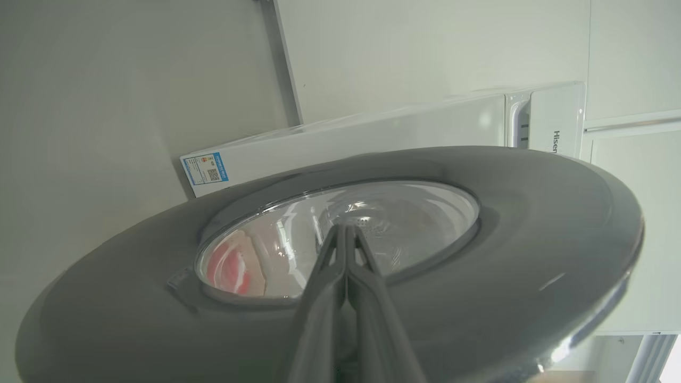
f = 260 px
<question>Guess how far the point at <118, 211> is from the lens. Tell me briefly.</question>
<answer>From the lens, the point at <118, 211> is about 52 cm away.</answer>
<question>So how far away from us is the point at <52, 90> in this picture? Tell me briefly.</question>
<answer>The distance from the camera to the point at <52, 90> is 43 cm.</answer>
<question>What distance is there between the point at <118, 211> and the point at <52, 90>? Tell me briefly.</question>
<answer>Straight-line distance, the point at <118, 211> to the point at <52, 90>: 25 cm.</answer>
